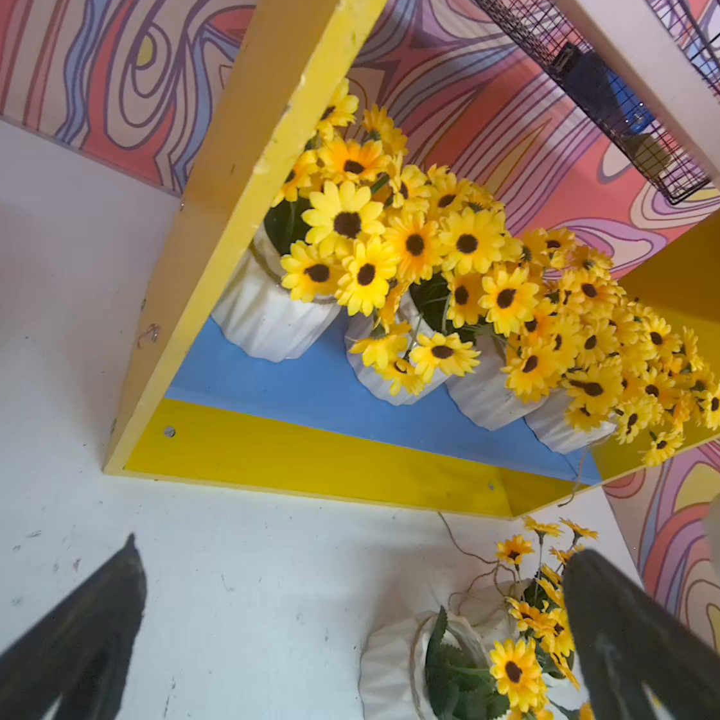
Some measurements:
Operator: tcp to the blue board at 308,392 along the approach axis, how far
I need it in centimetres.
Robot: 20.9 cm.
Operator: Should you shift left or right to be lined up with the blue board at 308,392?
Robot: Left.
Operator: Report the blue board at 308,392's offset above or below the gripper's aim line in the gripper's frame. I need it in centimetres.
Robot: Down 10.0 cm.
